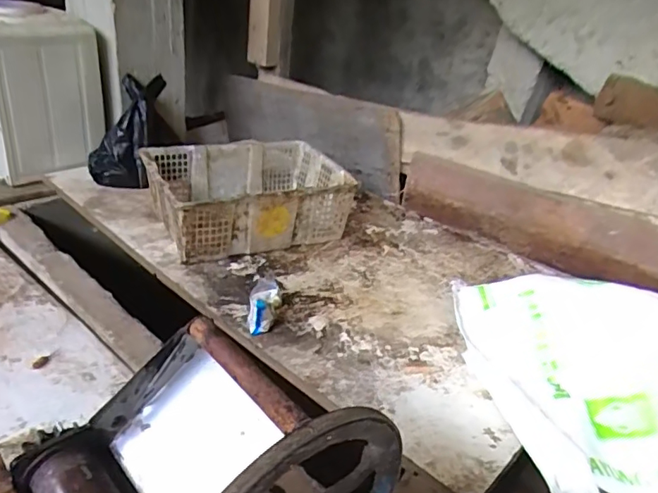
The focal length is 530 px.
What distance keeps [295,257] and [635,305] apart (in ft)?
2.396

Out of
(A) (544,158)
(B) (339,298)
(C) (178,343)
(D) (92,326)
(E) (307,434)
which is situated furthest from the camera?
(A) (544,158)

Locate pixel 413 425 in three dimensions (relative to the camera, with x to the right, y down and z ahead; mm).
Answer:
(136, 289, 856)

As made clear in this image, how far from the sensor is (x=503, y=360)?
88.5 centimetres

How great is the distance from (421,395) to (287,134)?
1.269 m

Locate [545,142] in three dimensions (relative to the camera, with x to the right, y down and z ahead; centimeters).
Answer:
(55.9, -26.9, 137.2)

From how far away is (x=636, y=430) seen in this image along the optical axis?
79.2 cm

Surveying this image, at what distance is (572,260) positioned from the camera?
140.8 centimetres

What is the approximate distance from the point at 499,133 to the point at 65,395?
3.956ft

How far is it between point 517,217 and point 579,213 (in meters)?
0.158

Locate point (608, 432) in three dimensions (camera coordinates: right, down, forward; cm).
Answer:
(42.5, 28.3, 80.9)

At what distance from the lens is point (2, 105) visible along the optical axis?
139.2 centimetres

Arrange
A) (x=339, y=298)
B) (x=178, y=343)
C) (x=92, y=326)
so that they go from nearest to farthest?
(x=178, y=343), (x=92, y=326), (x=339, y=298)

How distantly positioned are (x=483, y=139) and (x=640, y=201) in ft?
1.400

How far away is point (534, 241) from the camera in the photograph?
1.439 m

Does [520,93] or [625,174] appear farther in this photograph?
[520,93]

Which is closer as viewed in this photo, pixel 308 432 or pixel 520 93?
pixel 308 432

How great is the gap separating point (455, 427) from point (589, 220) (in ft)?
2.498

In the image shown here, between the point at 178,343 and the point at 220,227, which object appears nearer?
the point at 178,343

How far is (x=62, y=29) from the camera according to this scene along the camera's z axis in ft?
4.814

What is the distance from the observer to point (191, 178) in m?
1.424

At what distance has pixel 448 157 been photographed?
5.105 feet

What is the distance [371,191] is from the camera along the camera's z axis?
175.0 cm
